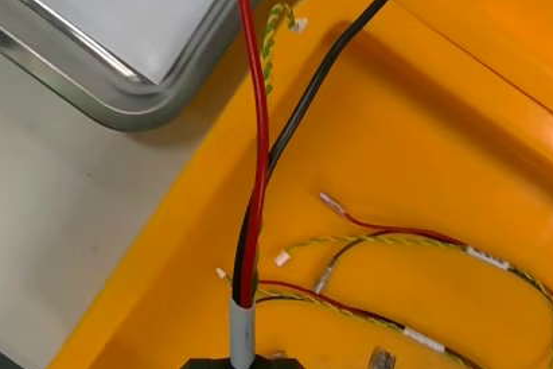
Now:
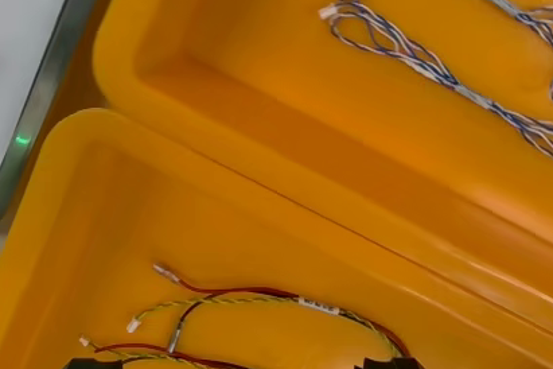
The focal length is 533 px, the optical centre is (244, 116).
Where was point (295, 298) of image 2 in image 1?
[463, 246]
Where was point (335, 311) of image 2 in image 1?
[505, 265]
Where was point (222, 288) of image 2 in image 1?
[388, 226]
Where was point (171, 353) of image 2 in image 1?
[317, 295]
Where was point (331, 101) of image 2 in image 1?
[542, 36]
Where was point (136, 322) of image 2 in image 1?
[286, 255]
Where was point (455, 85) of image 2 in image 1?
out of view
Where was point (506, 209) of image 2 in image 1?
out of view
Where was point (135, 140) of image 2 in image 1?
[391, 22]
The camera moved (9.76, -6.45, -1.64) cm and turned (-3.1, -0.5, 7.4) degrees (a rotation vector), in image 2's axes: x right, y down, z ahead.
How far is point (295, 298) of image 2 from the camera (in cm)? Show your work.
Same point in image 1: (463, 246)
Lens distortion: small
With the camera's turn undone = (463, 246) rotated by (3.1, 0.5, -7.4) degrees = (479, 187)
Parallax in x = 479 − 295 = 184 px
Pixels from centre = 479 − 244 = 235 px
Depth = (focal length × move right − pixels from centre × move ahead) / parallax = (533 × 9.76 − 235 × (-1.64)) / 184 = (5202.08 − (-385.4)) / 184 = 5587.48 / 184 = 30.4 cm
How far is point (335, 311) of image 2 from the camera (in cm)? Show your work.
Same point in image 1: (505, 265)
Lens distortion: small
With the camera's turn undone = (505, 265) rotated by (3.1, 0.5, -7.4) degrees = (523, 200)
Parallax in x = 523 − 335 = 188 px
Pixels from centre = 523 − 244 = 279 px
Depth = (focal length × move right − pixels from centre × move ahead) / parallax = (533 × 9.76 − 279 × (-1.64)) / 188 = (5202.08 − (-457.56)) / 188 = 5659.64 / 188 = 30.1 cm
